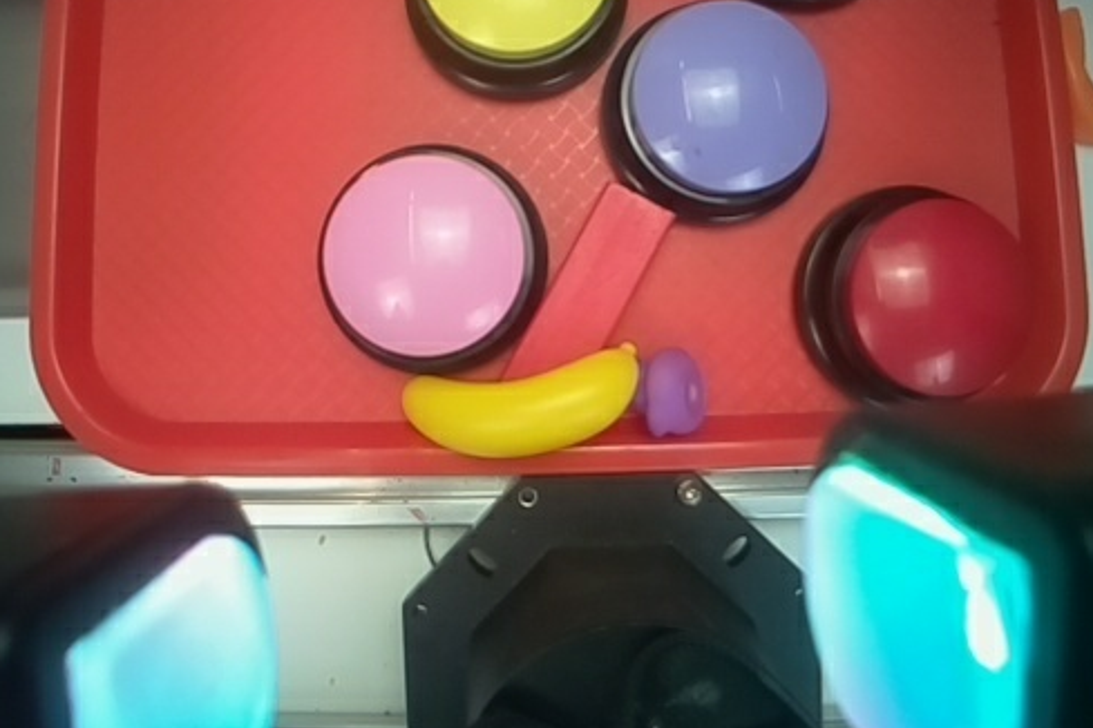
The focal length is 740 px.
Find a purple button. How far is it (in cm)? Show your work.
Position in the image: (723, 99)
Endpoints: (723, 1), (723, 213)
Apparent span = 213 − 1 = 212 px
Actual span ≈ 7.8 cm
Depth = focal length × actual span / apparent span = 740 × 7.8 / 212 = 27.2 cm
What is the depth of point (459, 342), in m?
0.258
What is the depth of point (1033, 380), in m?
0.285
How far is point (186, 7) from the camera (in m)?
0.298
